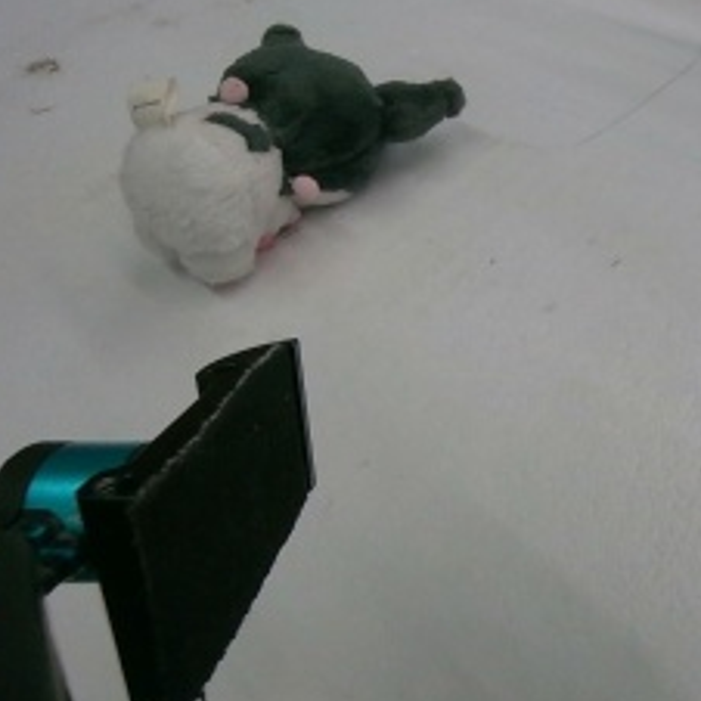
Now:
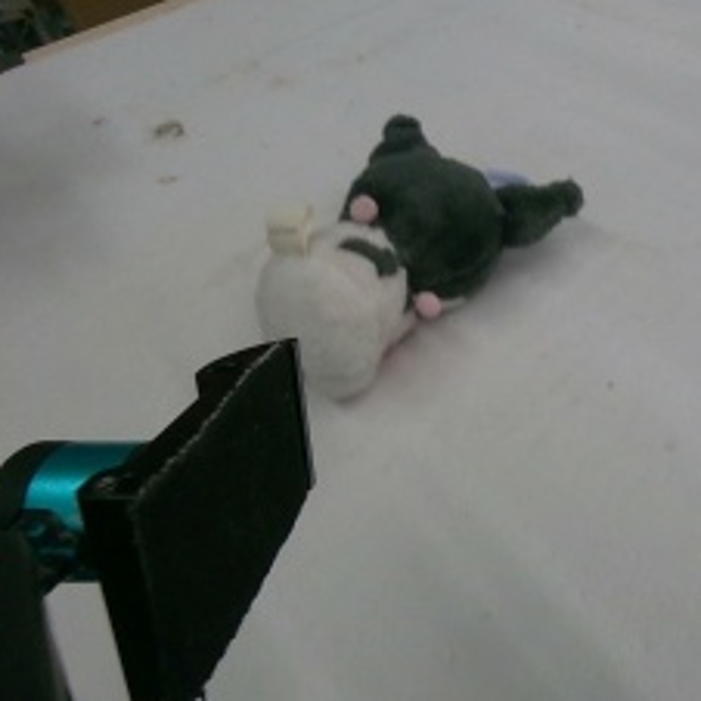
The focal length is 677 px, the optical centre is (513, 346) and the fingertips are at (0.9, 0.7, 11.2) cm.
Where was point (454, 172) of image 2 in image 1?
[328, 61]
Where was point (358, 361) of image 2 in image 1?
[230, 235]
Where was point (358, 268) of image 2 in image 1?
[226, 139]
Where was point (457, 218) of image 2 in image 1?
[331, 99]
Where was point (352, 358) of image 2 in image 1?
[223, 231]
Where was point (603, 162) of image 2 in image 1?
[486, 77]
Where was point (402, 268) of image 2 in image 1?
[275, 148]
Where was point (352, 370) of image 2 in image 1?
[224, 246]
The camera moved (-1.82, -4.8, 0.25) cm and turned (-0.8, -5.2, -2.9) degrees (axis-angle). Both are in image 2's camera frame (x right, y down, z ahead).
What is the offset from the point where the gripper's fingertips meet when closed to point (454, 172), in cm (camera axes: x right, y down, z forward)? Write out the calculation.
In image 1: (328, 61)
Lens distortion: small
Corrected for the turn = (328, 61) rotated by (0.8, 5.2, 2.9) degrees = (406, 48)
Disparity in y = 48 − 172 = -124 px
Pixels from centre = 48 − 346 = -298 px
Depth = (focal length × move down − pixels from centre × move ahead) / disparity = (677 × (-4.8) − (-298) × 0.25) / (-124) = (-3249.6 − (-74.5)) / (-124) = -3175.1 / (-124) = 25.6 cm
Right of the camera = (x − centre x) × depth / focal length = (454 − 513) × 25.6 / 677 = -2.2 cm
Down from the camera = (y − centre y) × depth / focal length = (172 − 346) × 25.6 / 677 = -6.6 cm
Offset = (right, down, depth) − fingertips = (-2.2, -6.6, 25.6) − (0.9, 0.7, 11.2) = (-3.1, -7.3, 14.4) cm
Would closing now pinch that exact spot? no
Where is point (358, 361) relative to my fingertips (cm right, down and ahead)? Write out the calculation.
In image 1: (230, 235)
Lens distortion: small
Corrected for the turn = (230, 235) rotated by (0.8, 5.2, 2.9) degrees = (305, 217)
Disparity in y = 217 − 361 = -144 px
Pixels from centre = 217 − 346 = -129 px
Depth = (focal length × move down − pixels from centre × move ahead) / disparity = (677 × (-4.8) − (-129) × 0.25) / (-144) = (-3249.6 − (-32.25)) / (-144) = -3217.35 / (-144) = 22.3 cm
Right of the camera = (x − centre x) × depth / focal length = (358 − 513) × 22.3 / 677 = -5.1 cm
Down from the camera = (y − centre y) × depth / focal length = (361 − 346) × 22.3 / 677 = 0.5 cm
Offset = (right, down, depth) − fingertips = (-5.1, 0.5, 22.3) − (0.9, 0.7, 11.2) = (-6.0, -0.2, 11.1) cm
Would closing now pinch that exact spot? no
